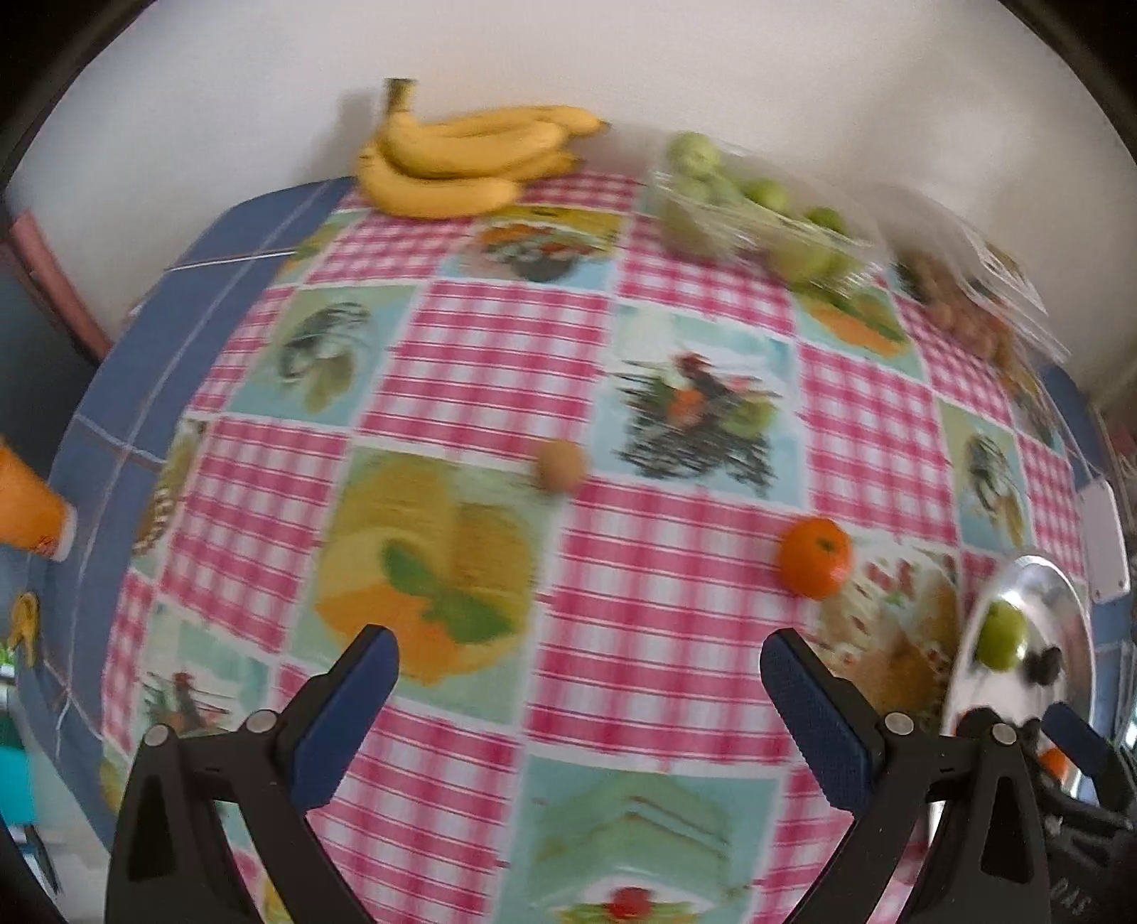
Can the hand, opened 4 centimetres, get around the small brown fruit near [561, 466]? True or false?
True
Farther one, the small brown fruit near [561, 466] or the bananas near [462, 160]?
The bananas
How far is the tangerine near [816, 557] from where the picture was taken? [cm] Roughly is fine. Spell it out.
Seventeen centimetres
